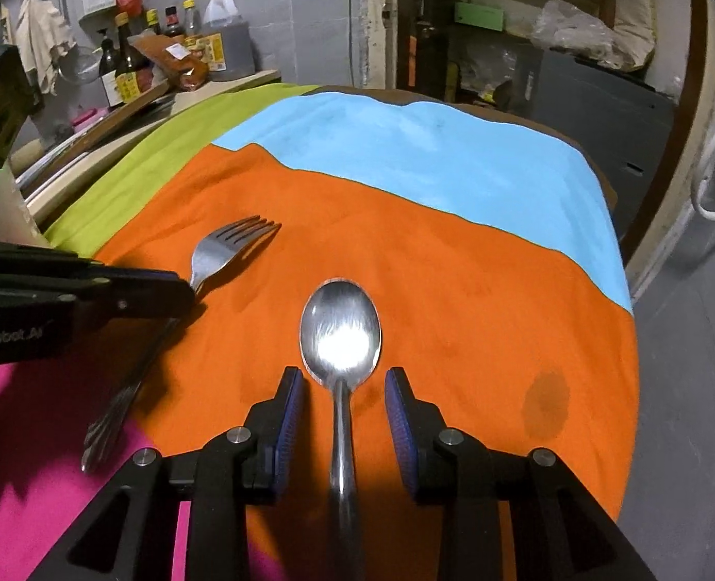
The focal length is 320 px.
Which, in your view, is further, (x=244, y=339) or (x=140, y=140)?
(x=140, y=140)

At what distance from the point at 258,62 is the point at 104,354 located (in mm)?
741

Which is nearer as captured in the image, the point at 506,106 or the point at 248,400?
the point at 248,400

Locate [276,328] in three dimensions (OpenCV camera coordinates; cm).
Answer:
(-3.6, 1.7, 13.7)

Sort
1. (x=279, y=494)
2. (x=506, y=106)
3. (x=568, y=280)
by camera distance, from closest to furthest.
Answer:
(x=279, y=494)
(x=568, y=280)
(x=506, y=106)

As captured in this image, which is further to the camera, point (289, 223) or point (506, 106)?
point (506, 106)

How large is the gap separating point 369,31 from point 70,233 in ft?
1.982

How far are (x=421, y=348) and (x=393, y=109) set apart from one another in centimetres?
25.5

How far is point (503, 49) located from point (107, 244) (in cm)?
184.7

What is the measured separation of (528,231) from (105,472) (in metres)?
0.254

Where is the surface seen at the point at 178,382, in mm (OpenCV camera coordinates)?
(-78, 41, 119)

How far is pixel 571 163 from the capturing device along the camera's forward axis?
22.3 cm

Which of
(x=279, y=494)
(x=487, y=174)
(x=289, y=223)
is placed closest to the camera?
(x=279, y=494)

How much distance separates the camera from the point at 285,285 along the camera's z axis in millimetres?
153

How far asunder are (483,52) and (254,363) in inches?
73.34

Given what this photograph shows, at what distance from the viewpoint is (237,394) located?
11.7cm

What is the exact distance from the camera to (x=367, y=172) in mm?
213

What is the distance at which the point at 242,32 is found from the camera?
476 mm

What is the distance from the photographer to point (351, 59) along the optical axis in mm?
525

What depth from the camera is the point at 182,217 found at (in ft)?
0.621

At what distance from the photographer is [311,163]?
0.224 meters

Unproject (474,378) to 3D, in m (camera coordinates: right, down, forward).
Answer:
(0.048, 0.036, 0.120)

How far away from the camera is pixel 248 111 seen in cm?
30.6
